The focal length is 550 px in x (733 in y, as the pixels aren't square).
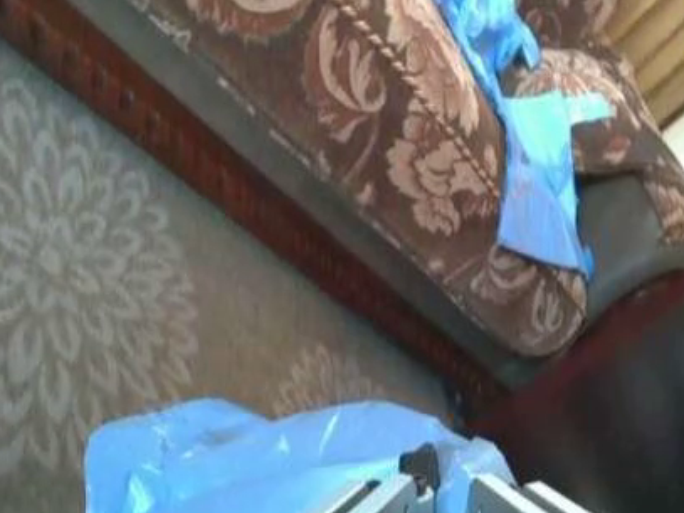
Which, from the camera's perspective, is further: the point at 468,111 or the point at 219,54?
the point at 468,111

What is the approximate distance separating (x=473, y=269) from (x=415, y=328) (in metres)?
0.236

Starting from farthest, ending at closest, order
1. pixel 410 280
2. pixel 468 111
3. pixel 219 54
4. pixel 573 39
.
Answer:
pixel 573 39
pixel 410 280
pixel 468 111
pixel 219 54

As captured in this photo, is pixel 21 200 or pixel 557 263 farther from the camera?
pixel 557 263

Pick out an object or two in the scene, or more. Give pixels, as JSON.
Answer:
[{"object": "bag", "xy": [190, 483]}]

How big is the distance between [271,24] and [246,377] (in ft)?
1.443

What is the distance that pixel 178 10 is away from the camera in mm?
662

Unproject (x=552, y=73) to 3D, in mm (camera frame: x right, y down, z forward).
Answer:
(519, -340, 1307)

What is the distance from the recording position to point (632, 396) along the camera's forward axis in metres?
0.661

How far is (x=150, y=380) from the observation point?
789mm

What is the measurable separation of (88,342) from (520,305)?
74.6 cm

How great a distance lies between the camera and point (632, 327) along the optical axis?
638 mm

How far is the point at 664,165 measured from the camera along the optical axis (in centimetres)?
130.7

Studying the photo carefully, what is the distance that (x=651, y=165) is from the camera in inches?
50.51

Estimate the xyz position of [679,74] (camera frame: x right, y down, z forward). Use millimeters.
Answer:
(1872, -760, 2849)

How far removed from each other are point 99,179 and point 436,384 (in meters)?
0.882

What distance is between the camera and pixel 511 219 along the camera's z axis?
93.2 centimetres

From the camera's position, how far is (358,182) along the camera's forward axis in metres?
0.821
